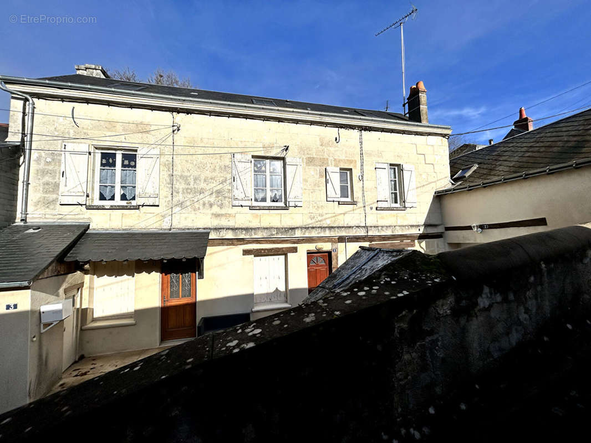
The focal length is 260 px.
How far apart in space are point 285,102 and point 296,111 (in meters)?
2.47

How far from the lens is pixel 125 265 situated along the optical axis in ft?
20.5

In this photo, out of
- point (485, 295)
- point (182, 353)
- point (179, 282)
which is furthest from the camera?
point (179, 282)

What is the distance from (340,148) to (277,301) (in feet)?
16.6

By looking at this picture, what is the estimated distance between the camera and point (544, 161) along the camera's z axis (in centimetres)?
695

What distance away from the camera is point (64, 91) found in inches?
242

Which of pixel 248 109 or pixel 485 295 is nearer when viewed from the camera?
pixel 485 295

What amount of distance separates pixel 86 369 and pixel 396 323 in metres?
6.89

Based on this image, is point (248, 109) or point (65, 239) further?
point (248, 109)

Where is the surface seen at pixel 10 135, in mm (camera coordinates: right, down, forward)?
(-6451, -1950, 5781)

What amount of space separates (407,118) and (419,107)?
108cm

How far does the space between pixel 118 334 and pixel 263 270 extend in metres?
3.74

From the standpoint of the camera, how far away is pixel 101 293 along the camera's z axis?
6.25 m

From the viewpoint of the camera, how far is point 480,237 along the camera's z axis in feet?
25.5

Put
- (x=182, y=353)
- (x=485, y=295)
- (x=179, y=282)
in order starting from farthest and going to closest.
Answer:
(x=179, y=282), (x=485, y=295), (x=182, y=353)

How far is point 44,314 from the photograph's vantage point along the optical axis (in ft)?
14.6

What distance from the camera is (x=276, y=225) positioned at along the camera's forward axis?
7.35m

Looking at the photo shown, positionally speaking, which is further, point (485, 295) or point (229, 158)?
point (229, 158)

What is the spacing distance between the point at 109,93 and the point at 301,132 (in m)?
5.07

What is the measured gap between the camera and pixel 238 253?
6.96 meters

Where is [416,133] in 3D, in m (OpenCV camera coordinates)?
(4.17, -3.05, 8.80)

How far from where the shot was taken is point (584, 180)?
5531mm

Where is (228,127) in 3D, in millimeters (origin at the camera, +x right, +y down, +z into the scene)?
(-1910, -2665, 7250)
